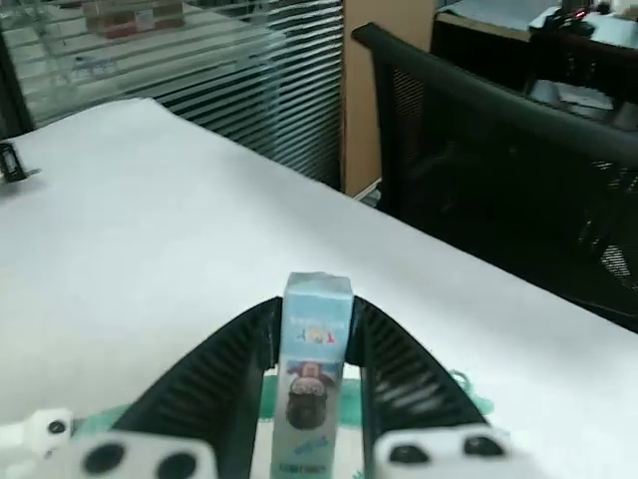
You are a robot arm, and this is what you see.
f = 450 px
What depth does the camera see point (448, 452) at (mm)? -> The depth is 75 mm.
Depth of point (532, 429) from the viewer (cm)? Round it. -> Its depth is about 36 cm.
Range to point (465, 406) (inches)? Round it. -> Around 4 in.
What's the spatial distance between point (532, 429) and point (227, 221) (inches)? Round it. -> Just about 14 in.
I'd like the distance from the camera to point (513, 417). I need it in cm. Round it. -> That's 36 cm.
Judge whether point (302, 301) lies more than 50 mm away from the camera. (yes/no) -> Yes.
